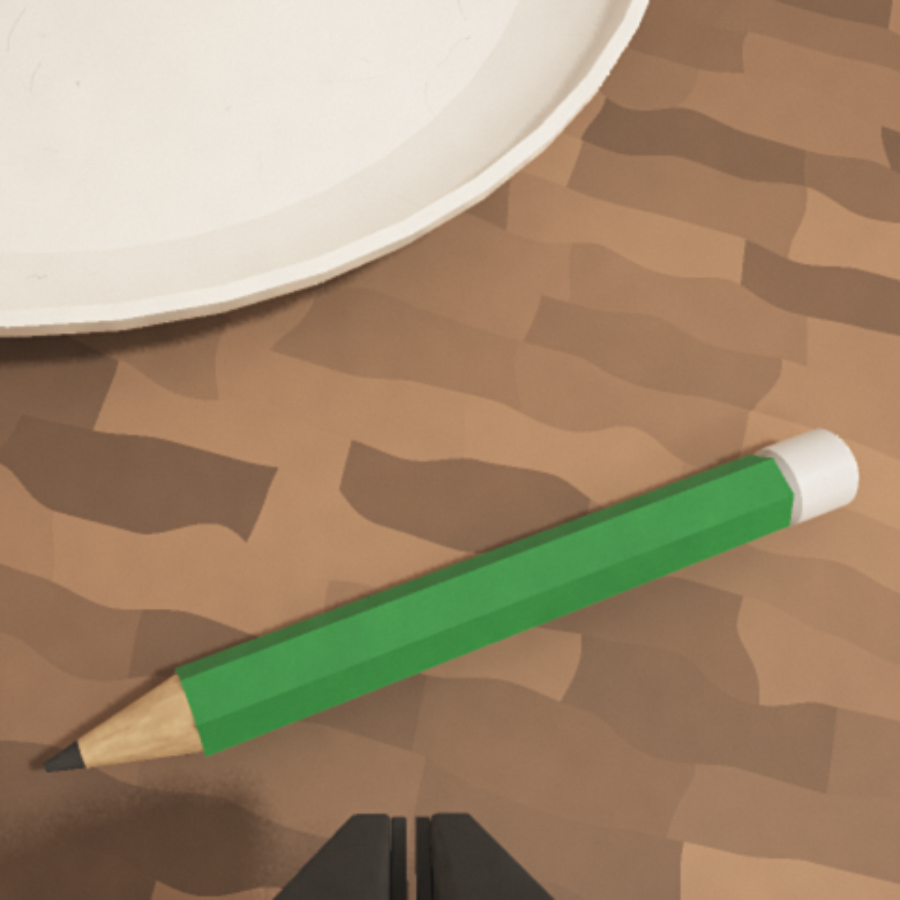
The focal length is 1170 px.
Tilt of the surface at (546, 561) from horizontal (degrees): 0
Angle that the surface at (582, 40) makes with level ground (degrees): 35
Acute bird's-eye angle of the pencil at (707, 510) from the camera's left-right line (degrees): 24
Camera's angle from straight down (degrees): 26
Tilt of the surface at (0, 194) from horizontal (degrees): 0
